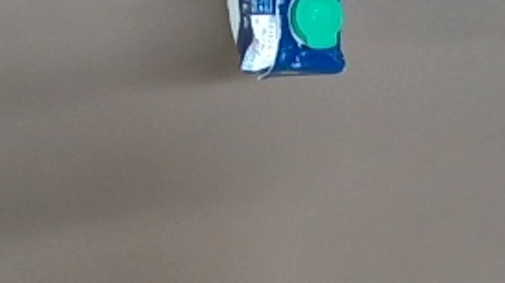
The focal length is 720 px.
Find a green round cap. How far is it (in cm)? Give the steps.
Pixel: (317, 13)
Endpoints: (291, 19), (341, 19)
Size in pixels = 341 - 291 = 50 px
Actual size: about 3.0 cm
Depth = focal length * actual size / size in pixels = 720 * 3.0 / 50 = 43.2 cm
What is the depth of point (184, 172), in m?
0.67
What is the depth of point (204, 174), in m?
0.67
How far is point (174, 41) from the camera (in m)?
0.63
